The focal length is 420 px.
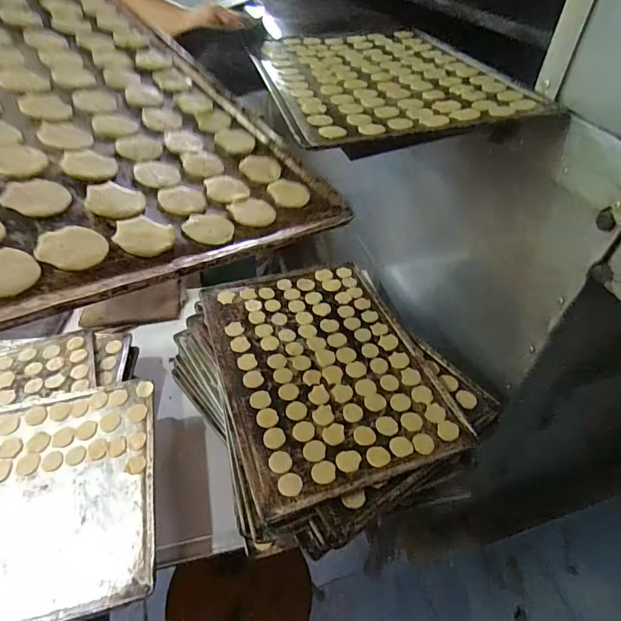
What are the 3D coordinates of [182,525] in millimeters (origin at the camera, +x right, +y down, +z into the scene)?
(-206, 345, 672)

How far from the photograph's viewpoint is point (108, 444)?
2.139 ft

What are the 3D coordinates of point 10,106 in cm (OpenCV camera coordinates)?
(-20.8, -14.2, 29.0)

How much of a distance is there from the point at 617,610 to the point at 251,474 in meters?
1.35

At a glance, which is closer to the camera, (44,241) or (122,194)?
(44,241)

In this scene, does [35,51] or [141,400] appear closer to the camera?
[35,51]

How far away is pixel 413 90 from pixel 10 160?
19.99 inches

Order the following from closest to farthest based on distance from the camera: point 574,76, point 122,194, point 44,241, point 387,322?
point 44,241
point 122,194
point 574,76
point 387,322

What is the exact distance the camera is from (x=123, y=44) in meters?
0.41

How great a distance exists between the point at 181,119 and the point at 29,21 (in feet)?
0.59

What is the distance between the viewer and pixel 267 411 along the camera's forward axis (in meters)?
0.63

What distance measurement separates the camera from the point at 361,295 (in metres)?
0.83

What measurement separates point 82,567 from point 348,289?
62.7cm

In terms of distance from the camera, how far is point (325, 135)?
468 millimetres

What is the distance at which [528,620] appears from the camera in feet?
4.14

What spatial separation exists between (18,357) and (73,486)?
12.73 inches

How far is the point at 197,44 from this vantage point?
69.9 cm

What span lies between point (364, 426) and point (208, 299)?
375 millimetres

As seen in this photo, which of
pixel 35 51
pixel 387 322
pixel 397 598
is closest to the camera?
pixel 35 51

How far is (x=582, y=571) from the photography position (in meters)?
1.28

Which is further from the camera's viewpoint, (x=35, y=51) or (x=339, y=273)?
(x=339, y=273)

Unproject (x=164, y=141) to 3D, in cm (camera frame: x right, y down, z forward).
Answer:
(-11.2, -13.0, 32.1)

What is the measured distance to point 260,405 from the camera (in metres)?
0.64
